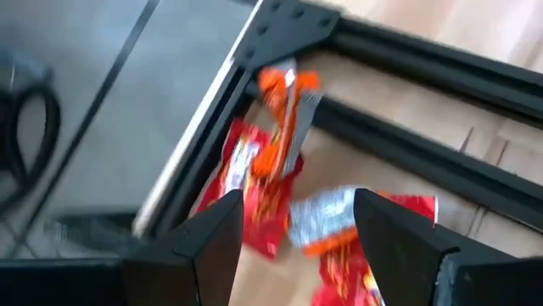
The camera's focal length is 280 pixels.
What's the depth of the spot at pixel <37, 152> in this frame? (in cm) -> The spot at pixel <37, 152> sits about 158.5 cm away.
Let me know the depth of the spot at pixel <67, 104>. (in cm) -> The camera is 158.4 cm from the spot at pixel <67, 104>.
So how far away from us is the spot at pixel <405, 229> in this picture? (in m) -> Close to 0.071 m.
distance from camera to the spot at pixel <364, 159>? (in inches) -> Somewhere near 7.2 in.
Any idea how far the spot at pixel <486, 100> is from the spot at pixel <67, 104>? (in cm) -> That's roughly 197.2 cm.
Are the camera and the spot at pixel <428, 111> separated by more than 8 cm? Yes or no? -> Yes.
